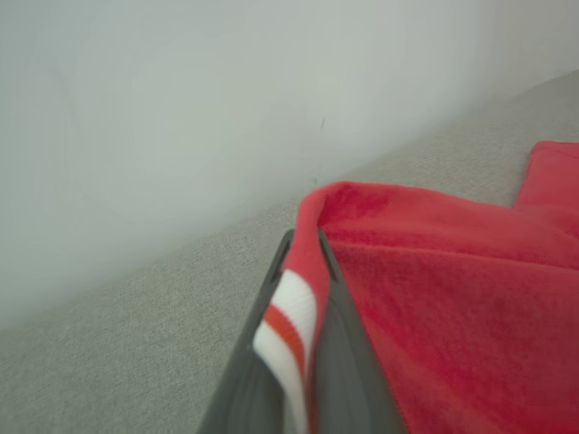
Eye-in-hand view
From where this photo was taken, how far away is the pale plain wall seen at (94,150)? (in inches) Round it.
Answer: It's about 13 inches away.
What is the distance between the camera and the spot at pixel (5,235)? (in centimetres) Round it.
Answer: The spot at pixel (5,235) sits about 33 centimetres away.
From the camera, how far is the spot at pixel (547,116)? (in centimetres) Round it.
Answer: Roughly 33 centimetres.
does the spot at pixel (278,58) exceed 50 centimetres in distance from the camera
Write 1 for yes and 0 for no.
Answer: 0
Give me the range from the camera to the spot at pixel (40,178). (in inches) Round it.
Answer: It's roughly 13 inches from the lens.
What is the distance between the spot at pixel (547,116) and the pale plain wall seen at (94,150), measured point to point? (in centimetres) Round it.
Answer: Straight line: 53 centimetres.
